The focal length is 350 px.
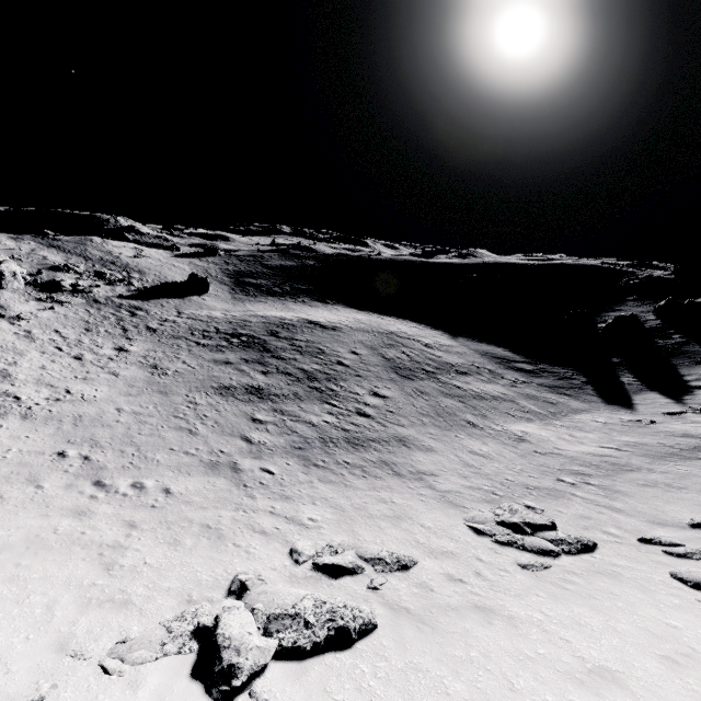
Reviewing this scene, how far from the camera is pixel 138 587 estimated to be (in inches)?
306

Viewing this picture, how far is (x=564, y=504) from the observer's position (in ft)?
43.9

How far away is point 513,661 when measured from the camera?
6422 mm

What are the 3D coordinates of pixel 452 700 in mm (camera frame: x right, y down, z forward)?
(1620, 5534, 5543)

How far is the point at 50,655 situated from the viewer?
19.1 feet

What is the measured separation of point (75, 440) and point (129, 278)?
37220 mm

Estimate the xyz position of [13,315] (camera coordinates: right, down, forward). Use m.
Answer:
(-26.85, -2.75, 27.94)

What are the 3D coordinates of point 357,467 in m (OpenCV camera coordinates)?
(0.32, 5.27, 15.84)

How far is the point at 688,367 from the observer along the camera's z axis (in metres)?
27.3

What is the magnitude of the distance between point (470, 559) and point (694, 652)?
4637 mm

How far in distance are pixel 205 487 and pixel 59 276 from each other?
1529 inches

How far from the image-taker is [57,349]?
24219 mm

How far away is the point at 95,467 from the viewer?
13.2 meters

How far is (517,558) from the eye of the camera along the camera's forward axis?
10.2m

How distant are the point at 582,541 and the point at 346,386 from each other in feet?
53.0

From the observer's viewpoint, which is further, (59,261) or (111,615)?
(59,261)

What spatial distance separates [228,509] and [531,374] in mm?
28179

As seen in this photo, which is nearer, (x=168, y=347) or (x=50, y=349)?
(x=50, y=349)

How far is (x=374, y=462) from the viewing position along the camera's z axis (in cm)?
1634

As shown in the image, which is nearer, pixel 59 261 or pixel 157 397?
pixel 157 397

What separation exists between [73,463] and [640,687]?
16.9 metres

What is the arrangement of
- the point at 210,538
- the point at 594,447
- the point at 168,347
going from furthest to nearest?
the point at 168,347, the point at 594,447, the point at 210,538

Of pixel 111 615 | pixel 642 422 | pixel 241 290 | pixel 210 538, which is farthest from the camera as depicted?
pixel 241 290
